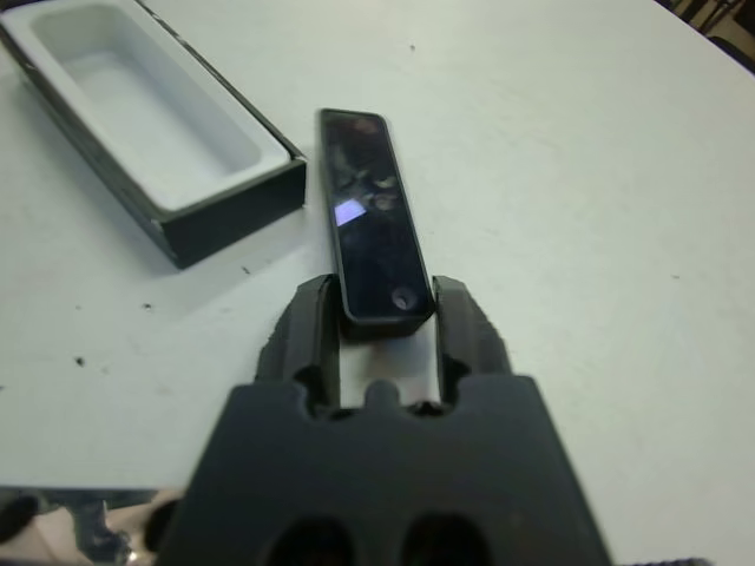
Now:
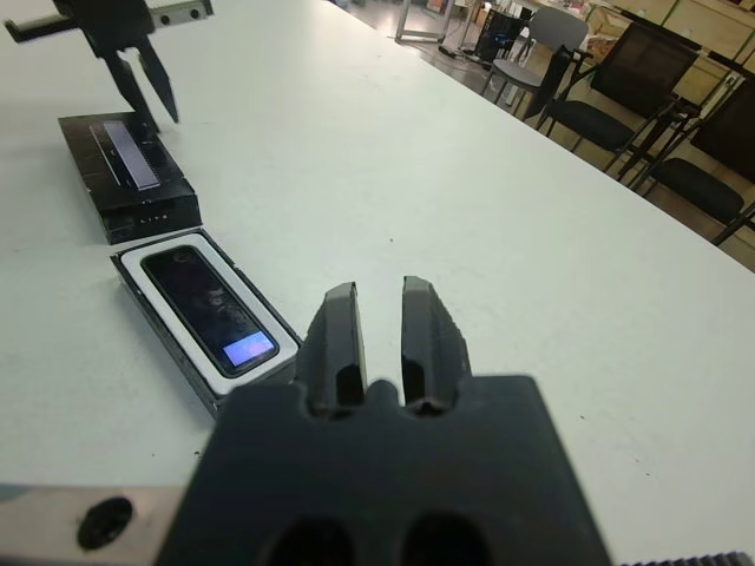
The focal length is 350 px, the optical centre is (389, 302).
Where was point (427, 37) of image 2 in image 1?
out of view
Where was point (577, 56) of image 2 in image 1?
out of view
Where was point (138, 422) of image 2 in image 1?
[54, 262]
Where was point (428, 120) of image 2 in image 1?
out of view
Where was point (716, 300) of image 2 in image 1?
out of view
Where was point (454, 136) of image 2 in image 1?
out of view
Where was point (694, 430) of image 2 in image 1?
out of view
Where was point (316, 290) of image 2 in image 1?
[310, 101]
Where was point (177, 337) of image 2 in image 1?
[90, 126]
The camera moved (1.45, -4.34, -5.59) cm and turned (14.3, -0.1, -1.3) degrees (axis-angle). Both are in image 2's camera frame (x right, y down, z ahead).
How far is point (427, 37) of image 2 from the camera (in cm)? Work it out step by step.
Same point in image 1: out of view, so can't triangulate
Depth ≈ 360.7 cm
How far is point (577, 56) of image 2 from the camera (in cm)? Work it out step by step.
Same point in image 1: out of view, so can't triangulate
Depth ≈ 243.0 cm
